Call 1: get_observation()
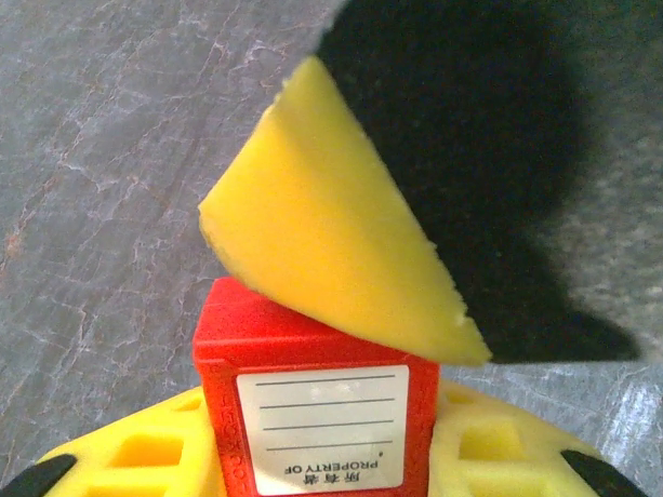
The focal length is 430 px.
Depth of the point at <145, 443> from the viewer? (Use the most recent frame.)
~2.9 in
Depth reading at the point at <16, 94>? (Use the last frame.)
~12.5 in
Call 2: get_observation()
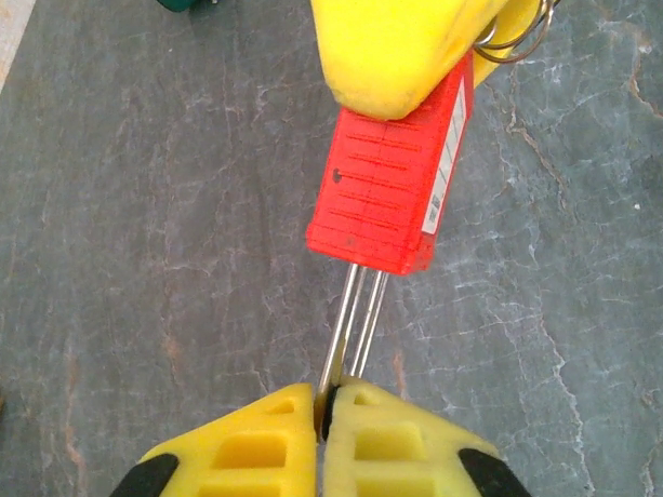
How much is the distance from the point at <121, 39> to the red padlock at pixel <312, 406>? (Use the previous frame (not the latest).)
~14.3 in
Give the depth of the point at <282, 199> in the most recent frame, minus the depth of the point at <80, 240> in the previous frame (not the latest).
2.0 in
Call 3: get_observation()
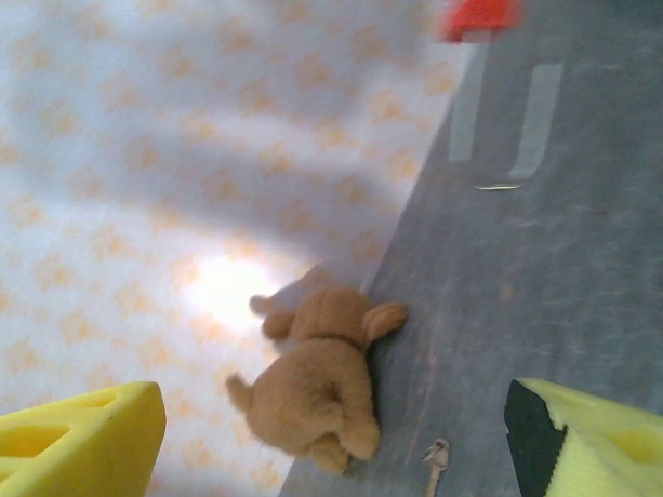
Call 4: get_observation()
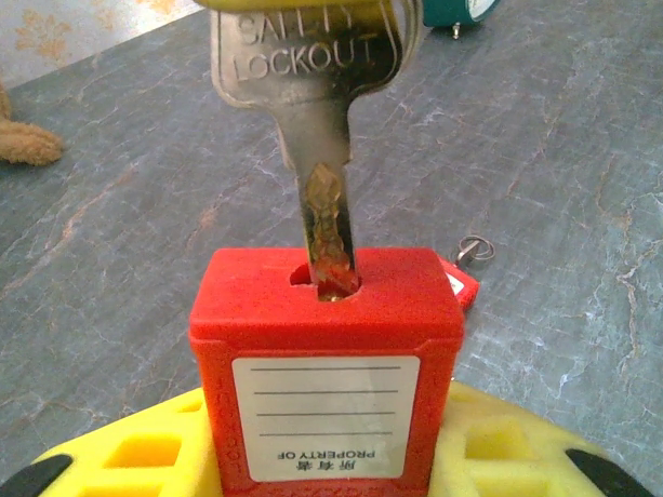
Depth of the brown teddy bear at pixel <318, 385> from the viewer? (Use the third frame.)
~18.5 in
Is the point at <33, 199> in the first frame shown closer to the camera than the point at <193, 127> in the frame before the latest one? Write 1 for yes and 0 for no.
1
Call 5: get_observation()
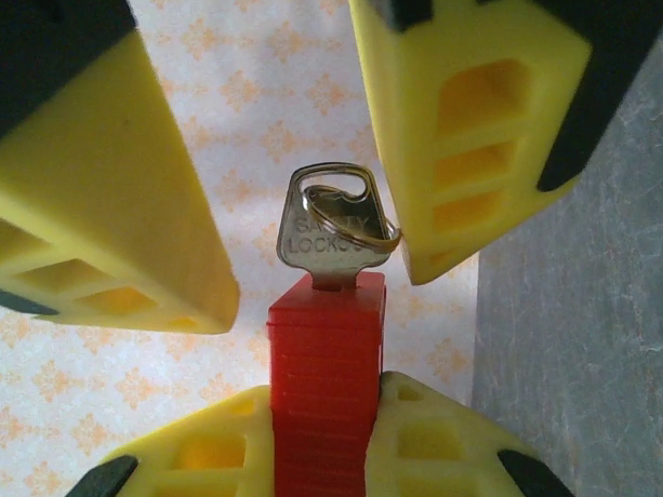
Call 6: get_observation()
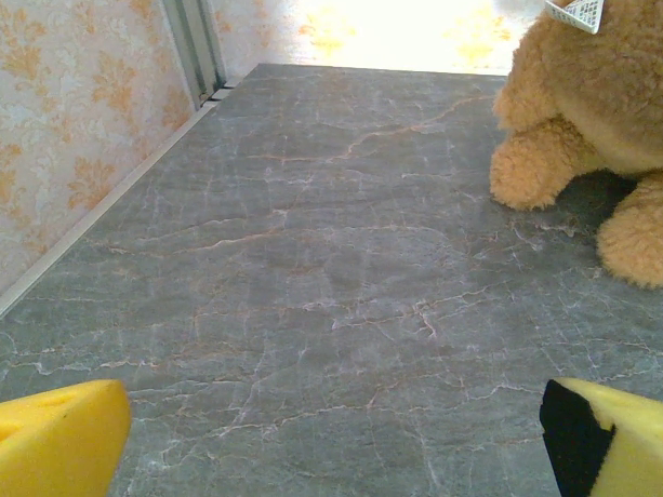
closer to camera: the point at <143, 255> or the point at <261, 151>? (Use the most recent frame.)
the point at <143, 255>
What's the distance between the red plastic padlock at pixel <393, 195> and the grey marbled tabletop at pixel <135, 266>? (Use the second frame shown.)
~12.6 in
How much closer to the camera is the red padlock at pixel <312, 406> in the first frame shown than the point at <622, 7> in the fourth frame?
14.5 in
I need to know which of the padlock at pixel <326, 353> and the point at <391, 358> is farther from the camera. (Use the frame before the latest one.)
the point at <391, 358>
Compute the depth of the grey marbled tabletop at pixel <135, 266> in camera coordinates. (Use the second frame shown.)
~13.5 in
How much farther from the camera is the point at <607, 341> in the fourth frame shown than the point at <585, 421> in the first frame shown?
1.5 in
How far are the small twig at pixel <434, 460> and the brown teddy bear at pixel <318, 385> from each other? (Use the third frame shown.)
~6.1 in
